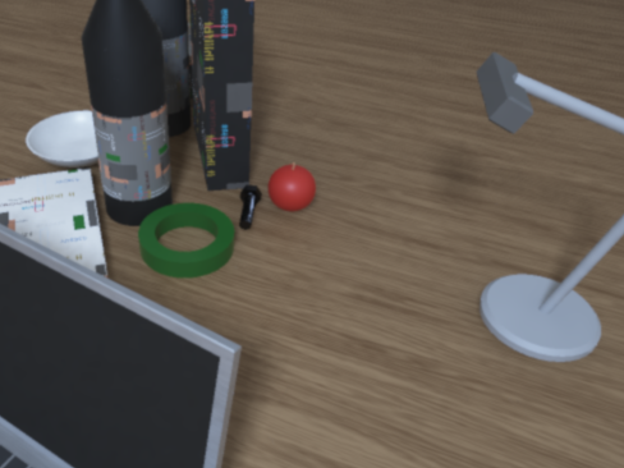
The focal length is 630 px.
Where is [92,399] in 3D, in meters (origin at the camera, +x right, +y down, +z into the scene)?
(-0.163, 0.123, 0.455)

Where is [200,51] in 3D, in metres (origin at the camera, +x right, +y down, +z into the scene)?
(-0.142, -0.230, 0.786)

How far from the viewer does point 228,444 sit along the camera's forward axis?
0.558 metres

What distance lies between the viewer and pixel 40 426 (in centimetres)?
50.3

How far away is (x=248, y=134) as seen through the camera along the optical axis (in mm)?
816

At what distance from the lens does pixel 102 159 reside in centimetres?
73.3

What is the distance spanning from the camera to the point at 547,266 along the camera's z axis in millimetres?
793

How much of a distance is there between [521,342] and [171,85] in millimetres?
580

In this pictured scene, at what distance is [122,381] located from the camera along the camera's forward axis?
432mm

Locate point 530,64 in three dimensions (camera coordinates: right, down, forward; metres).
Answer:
(0.410, -0.324, 1.266)

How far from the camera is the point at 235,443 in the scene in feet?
1.835

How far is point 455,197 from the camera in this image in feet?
2.926

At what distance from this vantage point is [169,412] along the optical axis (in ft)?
1.376

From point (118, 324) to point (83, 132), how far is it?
60.6 cm
